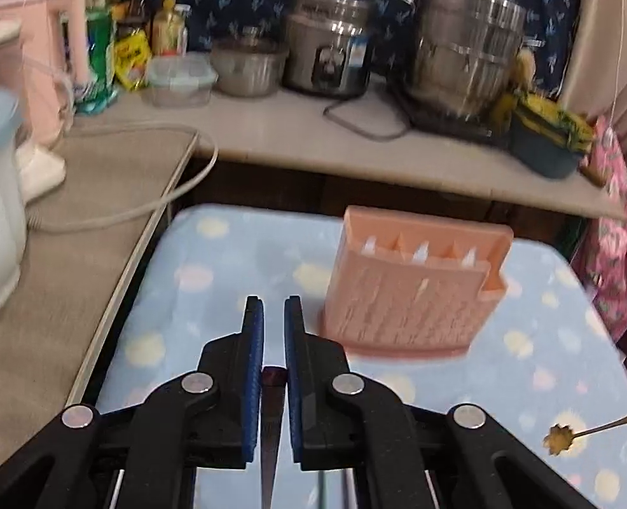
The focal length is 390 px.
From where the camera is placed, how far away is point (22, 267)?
332mm

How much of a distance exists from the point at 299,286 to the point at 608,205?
0.886 meters

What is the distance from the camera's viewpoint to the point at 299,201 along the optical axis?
85.3 centimetres

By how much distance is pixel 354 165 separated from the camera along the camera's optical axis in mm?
683

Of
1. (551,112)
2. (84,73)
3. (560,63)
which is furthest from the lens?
(560,63)

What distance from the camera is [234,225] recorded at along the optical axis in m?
0.557

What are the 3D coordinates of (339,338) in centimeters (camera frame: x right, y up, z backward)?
(2.9, -9.0, -41.2)

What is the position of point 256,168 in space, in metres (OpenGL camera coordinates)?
(-0.117, 0.179, -0.790)

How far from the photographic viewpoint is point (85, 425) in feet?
0.191

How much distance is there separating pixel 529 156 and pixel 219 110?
74.2 centimetres

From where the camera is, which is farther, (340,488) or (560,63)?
(560,63)

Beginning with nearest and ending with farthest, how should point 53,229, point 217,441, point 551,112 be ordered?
point 217,441 → point 53,229 → point 551,112

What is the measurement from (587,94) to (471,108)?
1.950 ft

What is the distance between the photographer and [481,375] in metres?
0.421

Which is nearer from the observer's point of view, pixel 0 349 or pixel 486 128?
pixel 0 349

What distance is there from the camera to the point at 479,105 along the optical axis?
836mm

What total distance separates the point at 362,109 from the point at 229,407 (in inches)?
36.55

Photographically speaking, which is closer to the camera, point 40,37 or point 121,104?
point 40,37

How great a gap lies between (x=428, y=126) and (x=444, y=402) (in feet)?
2.186

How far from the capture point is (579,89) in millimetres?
991

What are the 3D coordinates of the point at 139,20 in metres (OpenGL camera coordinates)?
(-0.423, 0.572, -0.766)

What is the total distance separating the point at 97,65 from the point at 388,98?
76.0 cm

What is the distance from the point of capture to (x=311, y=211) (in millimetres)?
872
